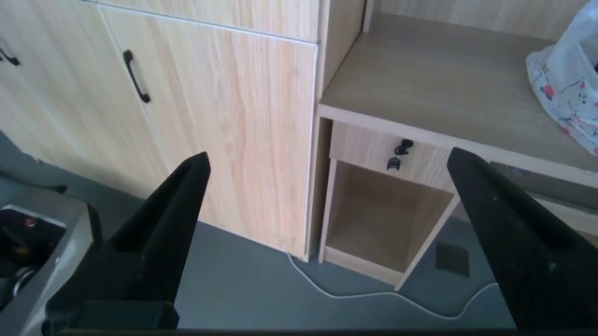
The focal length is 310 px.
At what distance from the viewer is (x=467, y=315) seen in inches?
40.12

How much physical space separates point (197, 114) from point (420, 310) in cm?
93.2

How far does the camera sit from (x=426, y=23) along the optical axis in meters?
0.781

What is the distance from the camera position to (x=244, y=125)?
0.679 metres

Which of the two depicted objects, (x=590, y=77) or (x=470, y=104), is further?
(x=470, y=104)

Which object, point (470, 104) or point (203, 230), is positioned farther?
point (203, 230)

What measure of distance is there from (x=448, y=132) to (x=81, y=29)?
30.38 inches

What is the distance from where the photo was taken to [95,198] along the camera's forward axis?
1298 mm

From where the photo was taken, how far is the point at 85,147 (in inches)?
41.75

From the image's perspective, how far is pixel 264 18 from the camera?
48.1 centimetres

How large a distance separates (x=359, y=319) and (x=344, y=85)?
77.5 cm

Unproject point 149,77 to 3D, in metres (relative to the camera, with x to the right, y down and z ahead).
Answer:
(-0.332, -0.236, 0.670)

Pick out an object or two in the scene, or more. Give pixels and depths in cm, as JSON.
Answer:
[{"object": "small drawer", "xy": [389, 153], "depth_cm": 60.2}, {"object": "grey floor", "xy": [279, 289], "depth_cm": 106.8}, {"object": "cabinet door", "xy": [234, 121], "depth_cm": 68.0}]

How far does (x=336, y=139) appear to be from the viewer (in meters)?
0.630

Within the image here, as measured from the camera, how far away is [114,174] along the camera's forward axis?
3.696 feet

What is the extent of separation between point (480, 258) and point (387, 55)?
0.860 m

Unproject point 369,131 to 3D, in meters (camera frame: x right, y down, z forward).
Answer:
(0.136, -0.097, 0.581)

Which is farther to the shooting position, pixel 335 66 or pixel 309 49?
pixel 335 66
